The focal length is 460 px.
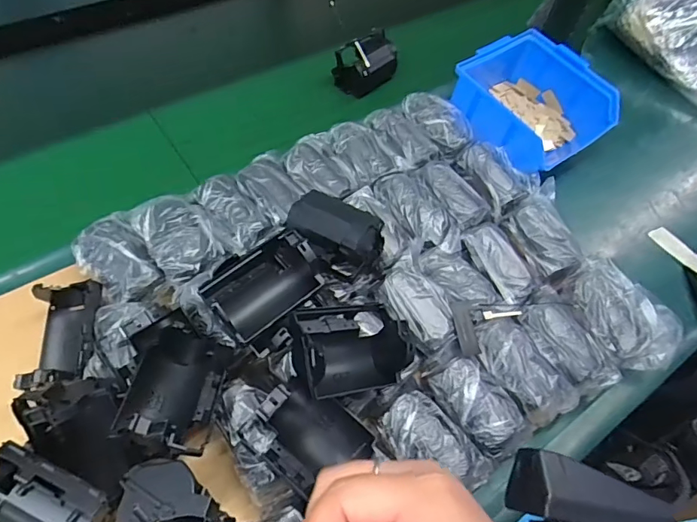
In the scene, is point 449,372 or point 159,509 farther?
point 449,372

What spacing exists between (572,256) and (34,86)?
0.652 m

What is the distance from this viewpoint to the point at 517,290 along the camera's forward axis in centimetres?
35.8

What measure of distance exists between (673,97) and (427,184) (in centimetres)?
37.1

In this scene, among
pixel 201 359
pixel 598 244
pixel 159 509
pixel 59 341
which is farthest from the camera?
pixel 598 244

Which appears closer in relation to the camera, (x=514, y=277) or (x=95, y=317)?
(x=95, y=317)

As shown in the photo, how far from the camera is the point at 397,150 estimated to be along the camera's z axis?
417 mm

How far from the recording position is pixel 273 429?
0.287 m

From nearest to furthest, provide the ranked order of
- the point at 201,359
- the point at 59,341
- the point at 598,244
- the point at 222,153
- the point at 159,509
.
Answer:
1. the point at 159,509
2. the point at 201,359
3. the point at 59,341
4. the point at 598,244
5. the point at 222,153

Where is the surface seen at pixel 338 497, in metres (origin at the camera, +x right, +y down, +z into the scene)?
(-0.004, 0.097, 0.190)

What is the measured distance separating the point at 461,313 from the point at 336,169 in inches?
6.27

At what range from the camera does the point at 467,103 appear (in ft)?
1.509

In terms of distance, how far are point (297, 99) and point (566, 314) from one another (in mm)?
366

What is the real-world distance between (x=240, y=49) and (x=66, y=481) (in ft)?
3.547

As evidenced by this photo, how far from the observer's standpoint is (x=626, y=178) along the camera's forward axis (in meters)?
0.500

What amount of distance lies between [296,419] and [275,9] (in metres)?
1.049

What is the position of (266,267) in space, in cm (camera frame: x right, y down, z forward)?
(-5.6, 0.4, 31.5)

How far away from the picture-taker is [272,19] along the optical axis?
43.04 inches

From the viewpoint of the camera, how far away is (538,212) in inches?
15.32

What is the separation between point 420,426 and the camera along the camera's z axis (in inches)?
11.70

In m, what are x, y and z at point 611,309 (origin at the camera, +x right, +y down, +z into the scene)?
(0.203, 0.037, 0.357)

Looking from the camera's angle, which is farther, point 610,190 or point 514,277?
point 610,190

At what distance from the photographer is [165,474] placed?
0.249m
